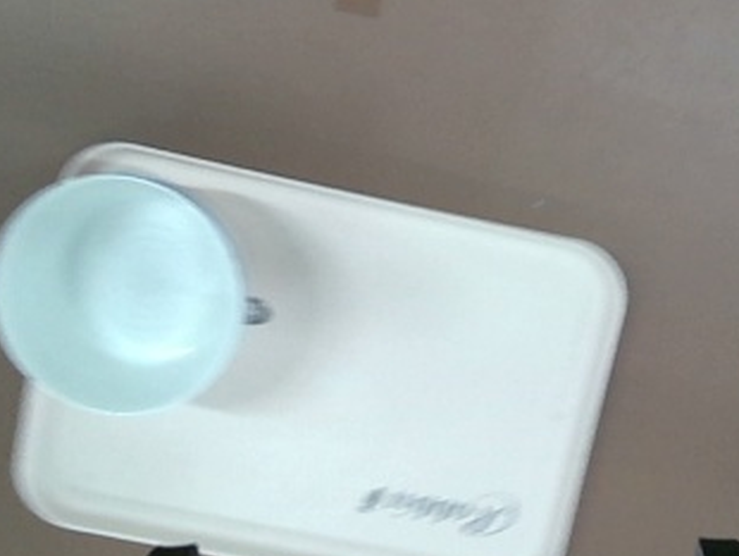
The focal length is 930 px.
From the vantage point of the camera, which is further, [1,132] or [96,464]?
[96,464]

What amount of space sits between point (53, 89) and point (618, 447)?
1.194 ft

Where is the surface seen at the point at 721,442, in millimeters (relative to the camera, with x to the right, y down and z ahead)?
(203, 96, 517)

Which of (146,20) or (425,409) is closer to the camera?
(146,20)

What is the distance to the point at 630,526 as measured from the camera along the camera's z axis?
533 mm

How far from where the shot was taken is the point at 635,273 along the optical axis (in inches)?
19.62

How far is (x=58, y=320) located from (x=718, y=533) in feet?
1.290

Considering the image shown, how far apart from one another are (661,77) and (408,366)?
0.210 metres

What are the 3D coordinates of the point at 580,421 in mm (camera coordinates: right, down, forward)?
(120, 81, 519)

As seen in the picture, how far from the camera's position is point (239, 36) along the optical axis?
0.490m

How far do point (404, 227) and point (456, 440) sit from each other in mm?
125

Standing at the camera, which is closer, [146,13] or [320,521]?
[146,13]

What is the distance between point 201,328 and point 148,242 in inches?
2.04

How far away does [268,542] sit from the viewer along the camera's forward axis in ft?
1.814

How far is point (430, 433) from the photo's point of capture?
0.529 m

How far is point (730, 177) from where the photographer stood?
1.578ft

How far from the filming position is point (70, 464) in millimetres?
553

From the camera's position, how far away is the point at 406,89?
487 mm

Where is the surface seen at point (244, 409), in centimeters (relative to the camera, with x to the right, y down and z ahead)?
(-6.7, 7.2, 53.6)

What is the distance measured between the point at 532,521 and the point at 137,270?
26.0 cm

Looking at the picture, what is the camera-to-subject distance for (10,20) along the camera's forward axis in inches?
19.67
